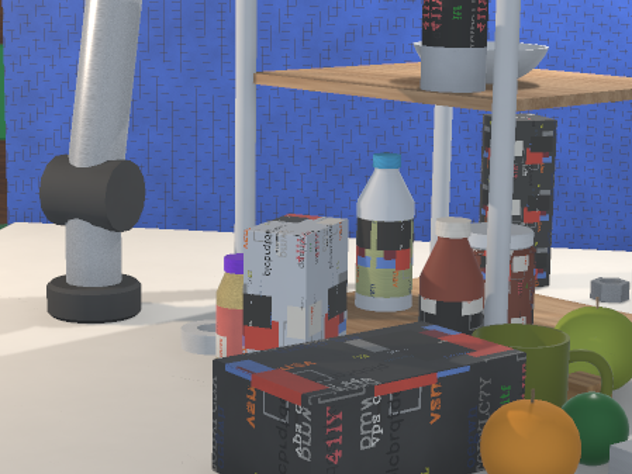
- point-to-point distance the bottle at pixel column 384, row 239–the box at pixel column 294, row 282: 0.33 m
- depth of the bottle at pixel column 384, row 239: 1.59 m
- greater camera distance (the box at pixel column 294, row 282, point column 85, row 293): point column 85, row 293
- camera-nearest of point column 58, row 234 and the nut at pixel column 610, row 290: the nut at pixel column 610, row 290
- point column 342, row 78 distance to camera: 1.49 m
